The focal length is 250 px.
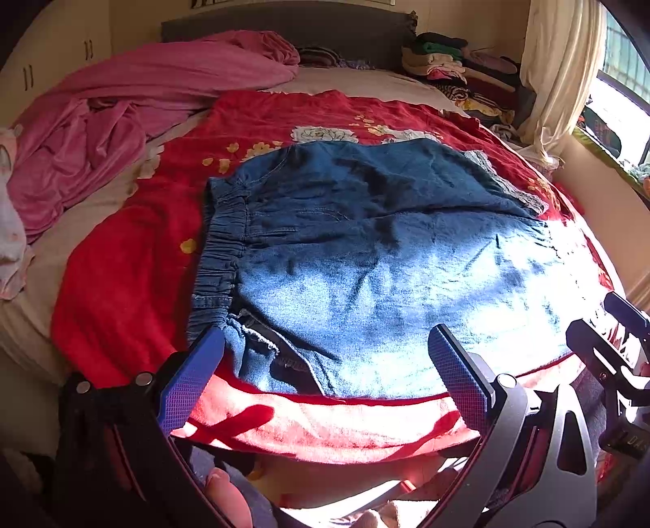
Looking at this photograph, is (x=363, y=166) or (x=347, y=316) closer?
(x=347, y=316)

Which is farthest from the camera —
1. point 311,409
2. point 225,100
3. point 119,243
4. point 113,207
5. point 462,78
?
point 462,78

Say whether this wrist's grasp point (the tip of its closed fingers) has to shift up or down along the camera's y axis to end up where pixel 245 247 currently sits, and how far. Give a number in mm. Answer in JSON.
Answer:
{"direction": "up", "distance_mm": 44}

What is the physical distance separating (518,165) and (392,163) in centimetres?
36.9

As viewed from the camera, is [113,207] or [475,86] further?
[475,86]

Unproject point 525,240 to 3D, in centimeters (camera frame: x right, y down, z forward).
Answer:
(27.5, -2.5, 26.1)

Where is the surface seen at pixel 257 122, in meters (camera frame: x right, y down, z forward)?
(-0.138, -0.282, 0.451)

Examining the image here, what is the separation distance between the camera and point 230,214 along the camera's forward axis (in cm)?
22.7

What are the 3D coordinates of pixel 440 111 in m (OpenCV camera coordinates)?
(0.369, -0.468, 0.630)

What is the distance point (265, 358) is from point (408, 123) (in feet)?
1.87

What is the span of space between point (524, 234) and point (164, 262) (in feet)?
1.44

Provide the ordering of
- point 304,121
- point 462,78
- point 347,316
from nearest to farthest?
point 347,316 → point 304,121 → point 462,78

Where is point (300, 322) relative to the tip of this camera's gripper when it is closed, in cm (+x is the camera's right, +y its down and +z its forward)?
(-1.6, 0.7, 3.1)

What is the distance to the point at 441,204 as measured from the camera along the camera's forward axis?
255mm

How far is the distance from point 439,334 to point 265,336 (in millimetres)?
109

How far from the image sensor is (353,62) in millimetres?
1474

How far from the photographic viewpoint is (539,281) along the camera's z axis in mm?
216

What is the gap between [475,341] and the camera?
0.18 m

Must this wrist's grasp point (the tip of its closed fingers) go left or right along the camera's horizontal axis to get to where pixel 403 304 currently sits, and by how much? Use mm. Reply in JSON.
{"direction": "right", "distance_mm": 63}

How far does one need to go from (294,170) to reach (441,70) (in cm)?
173.6

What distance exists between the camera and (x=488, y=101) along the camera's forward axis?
1.27 metres

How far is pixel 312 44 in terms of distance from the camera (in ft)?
4.57

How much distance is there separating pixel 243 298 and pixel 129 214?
0.737ft

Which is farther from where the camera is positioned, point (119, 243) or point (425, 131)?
point (425, 131)

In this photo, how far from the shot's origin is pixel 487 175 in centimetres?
36.1

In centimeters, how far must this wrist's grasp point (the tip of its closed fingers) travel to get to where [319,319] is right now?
4.2

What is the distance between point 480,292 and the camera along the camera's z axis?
0.20 meters
